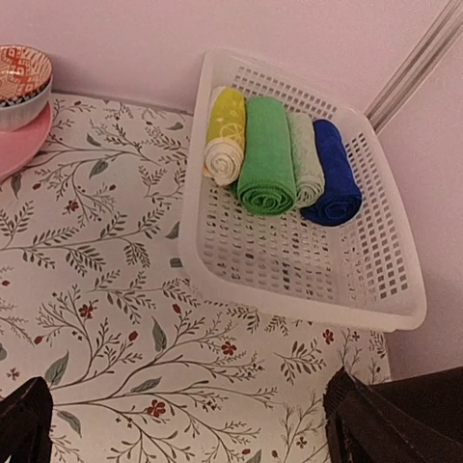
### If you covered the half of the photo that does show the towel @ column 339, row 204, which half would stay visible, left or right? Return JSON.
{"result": "left"}

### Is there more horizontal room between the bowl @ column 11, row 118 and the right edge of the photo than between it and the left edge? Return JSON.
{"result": "yes"}

